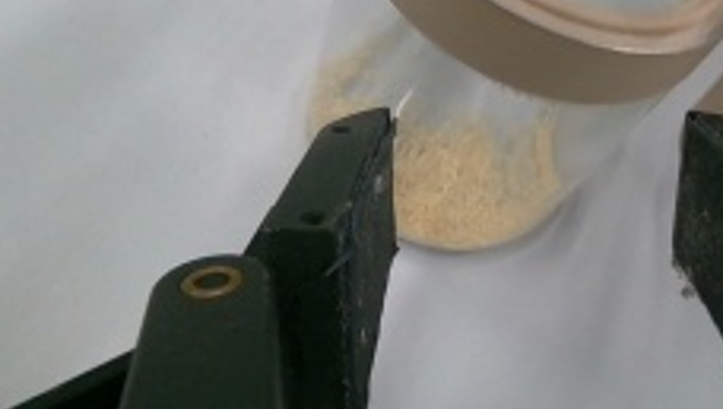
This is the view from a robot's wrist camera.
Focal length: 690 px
Prompt: Which is farther from the spot the photo was taken from, the spot at pixel (223, 242) or the spot at pixel (255, 293)?
Response: the spot at pixel (223, 242)

Prompt: I need to know which of the spot at pixel (667, 128) and the spot at pixel (683, 353) is farther from the camera.
Response: the spot at pixel (667, 128)

Prompt: If I'm looking through this camera, how far away is the spot at pixel (505, 153)?
Response: roughly 0.154 metres

Prompt: What depth does the camera see the spot at pixel (214, 134) at?
Response: roughly 0.190 metres

Prompt: what is distance of the spot at pixel (312, 172) to the camera
Response: roughly 0.090 metres

